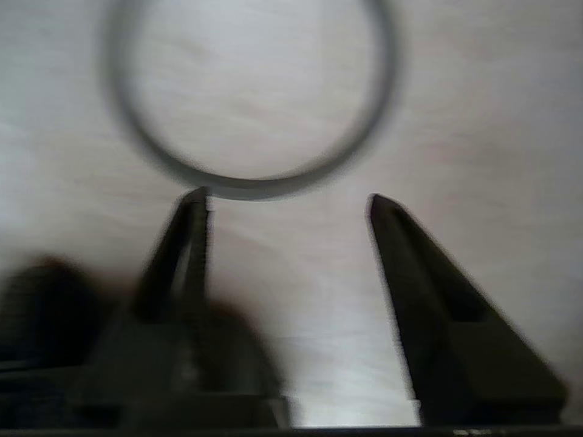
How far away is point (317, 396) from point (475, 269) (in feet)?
1.60

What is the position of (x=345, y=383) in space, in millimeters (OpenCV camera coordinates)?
(112, 353, 842)

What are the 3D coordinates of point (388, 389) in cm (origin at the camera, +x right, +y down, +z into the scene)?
(21.0, 37.8, 87.9)

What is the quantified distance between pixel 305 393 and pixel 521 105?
27.88 inches

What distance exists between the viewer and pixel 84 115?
1.188 ft

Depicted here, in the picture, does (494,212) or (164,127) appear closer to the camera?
(164,127)

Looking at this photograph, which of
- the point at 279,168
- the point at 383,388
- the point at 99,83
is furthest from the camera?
the point at 383,388

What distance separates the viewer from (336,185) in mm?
455

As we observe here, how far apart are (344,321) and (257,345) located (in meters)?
0.15

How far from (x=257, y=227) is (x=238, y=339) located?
7.81 inches

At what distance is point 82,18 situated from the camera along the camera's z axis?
0.995 ft

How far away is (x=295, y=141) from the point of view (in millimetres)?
408

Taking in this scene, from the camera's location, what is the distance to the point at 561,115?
0.42 metres

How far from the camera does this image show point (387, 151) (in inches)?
16.86

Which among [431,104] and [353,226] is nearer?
[431,104]

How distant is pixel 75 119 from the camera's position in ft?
1.19

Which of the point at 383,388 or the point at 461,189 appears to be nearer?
the point at 461,189

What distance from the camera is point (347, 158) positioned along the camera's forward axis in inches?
16.89

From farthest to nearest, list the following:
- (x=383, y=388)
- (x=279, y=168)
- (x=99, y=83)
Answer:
(x=383, y=388) > (x=279, y=168) > (x=99, y=83)

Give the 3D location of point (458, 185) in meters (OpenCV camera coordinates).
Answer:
(0.191, -0.038, 0.471)

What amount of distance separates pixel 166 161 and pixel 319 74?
17.8cm

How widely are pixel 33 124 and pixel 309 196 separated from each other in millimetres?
298

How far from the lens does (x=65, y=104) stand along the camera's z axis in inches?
13.86
